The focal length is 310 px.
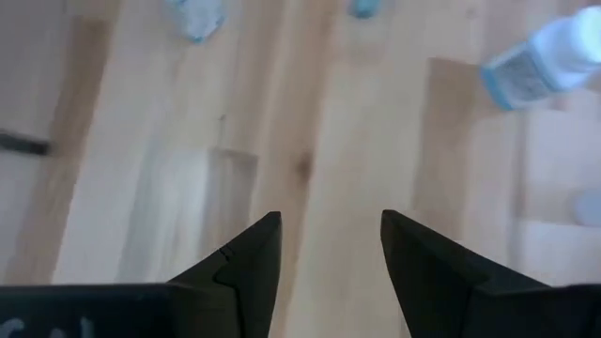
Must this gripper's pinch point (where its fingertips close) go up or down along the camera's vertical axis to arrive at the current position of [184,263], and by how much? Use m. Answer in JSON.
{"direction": "down", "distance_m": 0.050}

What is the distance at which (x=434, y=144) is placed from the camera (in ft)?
0.856

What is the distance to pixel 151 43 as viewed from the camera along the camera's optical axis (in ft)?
0.794

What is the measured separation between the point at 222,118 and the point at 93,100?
99mm

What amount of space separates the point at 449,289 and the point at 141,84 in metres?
0.254

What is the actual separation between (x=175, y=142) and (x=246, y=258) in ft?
0.635

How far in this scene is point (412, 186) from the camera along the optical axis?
25.5cm

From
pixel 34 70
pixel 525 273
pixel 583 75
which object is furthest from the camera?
pixel 525 273

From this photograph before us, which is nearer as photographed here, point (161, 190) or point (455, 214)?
point (161, 190)

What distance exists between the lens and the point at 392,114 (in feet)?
0.851

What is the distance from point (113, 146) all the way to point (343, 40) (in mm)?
205

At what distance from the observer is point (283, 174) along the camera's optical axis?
0.801 ft

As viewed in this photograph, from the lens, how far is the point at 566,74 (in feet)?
0.680

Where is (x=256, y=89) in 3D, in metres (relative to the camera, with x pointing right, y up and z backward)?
(-0.038, 0.067, -0.248)

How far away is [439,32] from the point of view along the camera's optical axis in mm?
272

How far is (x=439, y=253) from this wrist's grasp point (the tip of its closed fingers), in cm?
4.4

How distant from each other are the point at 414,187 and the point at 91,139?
0.259 meters

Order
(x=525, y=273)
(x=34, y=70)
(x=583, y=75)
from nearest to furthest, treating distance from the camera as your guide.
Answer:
1. (x=583, y=75)
2. (x=34, y=70)
3. (x=525, y=273)

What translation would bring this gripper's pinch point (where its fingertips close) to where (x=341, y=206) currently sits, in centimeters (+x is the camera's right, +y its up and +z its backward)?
(2.1, -0.8, -13.7)

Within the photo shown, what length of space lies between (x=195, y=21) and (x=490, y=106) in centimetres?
25.6

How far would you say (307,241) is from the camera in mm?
241

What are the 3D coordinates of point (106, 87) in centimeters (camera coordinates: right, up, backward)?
(-15.3, 6.6, -23.5)

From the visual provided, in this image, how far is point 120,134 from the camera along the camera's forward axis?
233mm

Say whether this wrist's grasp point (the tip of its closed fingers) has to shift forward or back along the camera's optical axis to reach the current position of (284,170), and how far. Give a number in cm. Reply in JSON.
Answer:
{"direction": "forward", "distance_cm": 13.5}

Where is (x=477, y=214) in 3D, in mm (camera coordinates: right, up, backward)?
(149, -36, -259)

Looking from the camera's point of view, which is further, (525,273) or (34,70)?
(525,273)
